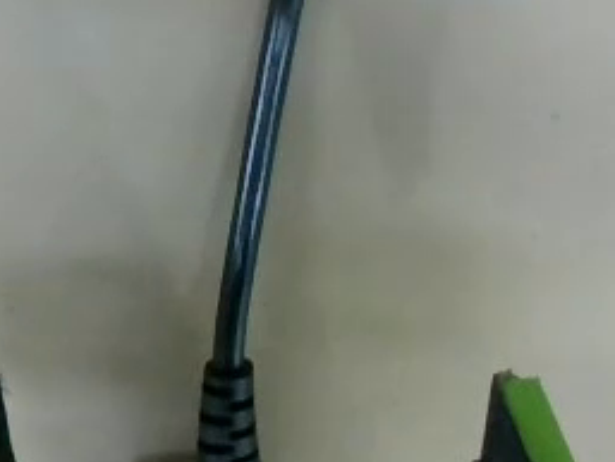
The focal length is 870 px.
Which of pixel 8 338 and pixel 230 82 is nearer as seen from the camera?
pixel 230 82

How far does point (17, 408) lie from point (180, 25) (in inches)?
4.03

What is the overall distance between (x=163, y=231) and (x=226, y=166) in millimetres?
20

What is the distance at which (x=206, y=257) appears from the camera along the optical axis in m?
0.191

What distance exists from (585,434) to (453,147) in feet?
0.272

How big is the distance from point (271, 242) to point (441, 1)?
6.3 cm

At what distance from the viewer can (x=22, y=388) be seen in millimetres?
202

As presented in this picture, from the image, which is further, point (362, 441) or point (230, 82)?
point (362, 441)

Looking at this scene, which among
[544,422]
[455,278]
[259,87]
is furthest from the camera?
[455,278]

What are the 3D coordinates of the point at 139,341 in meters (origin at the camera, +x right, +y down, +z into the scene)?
(-0.038, 0.026, 0.197)

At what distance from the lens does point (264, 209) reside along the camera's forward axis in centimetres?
18.0

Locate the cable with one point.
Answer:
(285, 25)

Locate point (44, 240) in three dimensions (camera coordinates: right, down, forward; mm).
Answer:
(-59, 3, 189)

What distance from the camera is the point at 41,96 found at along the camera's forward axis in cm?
17.8

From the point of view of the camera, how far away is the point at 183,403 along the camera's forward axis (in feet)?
0.666

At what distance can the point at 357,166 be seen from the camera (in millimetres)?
184

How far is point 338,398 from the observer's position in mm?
203

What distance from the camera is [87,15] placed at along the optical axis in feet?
0.565
